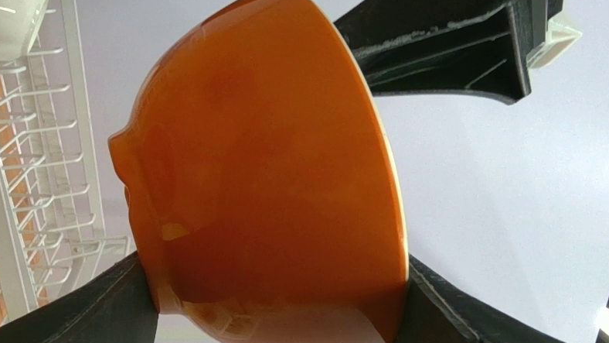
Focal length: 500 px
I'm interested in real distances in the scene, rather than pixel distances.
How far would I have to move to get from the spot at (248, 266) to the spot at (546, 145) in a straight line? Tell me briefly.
Roughly 72.3 centimetres in a straight line.
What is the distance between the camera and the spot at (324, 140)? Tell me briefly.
It's about 10.7 centimetres away.
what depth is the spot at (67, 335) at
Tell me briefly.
Around 7.8 centimetres.
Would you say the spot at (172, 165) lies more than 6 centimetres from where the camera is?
yep
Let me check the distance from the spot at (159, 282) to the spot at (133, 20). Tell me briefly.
That's roughly 53.3 centimetres.
